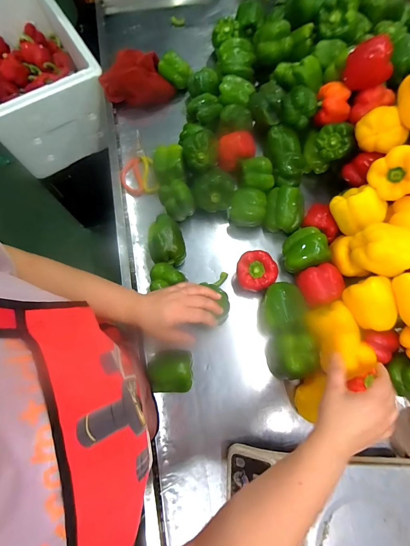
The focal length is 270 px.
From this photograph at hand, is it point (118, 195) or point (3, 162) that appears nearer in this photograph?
point (118, 195)

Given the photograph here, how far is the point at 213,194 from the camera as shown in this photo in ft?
1.940

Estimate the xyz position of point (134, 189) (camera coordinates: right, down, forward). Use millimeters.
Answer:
(-169, -200, 663)

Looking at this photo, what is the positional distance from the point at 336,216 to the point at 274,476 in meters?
0.447

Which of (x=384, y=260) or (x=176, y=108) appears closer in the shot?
(x=384, y=260)

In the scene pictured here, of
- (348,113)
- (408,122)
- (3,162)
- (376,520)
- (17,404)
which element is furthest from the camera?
(3,162)

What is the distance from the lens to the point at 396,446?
1.610 feet

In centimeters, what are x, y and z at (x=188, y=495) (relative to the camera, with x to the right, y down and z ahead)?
(-2.9, 40.8, 48.3)

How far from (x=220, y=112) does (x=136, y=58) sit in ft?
0.932

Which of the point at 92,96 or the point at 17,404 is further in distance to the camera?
the point at 92,96

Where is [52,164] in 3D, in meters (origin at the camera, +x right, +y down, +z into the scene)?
(-0.492, -0.349, 0.895)

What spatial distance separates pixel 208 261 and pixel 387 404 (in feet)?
1.337

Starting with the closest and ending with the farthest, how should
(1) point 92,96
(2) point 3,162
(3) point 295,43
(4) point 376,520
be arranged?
(4) point 376,520 < (3) point 295,43 < (1) point 92,96 < (2) point 3,162

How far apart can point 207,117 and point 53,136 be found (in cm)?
47.4

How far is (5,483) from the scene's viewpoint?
0.177 m

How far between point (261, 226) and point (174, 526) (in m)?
0.602

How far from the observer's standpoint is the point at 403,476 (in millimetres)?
396

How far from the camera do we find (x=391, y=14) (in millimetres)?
747

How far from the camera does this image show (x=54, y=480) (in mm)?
201

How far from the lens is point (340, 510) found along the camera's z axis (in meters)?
0.389

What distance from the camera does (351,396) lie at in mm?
341

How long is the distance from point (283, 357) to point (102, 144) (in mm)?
857

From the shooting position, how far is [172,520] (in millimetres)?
467
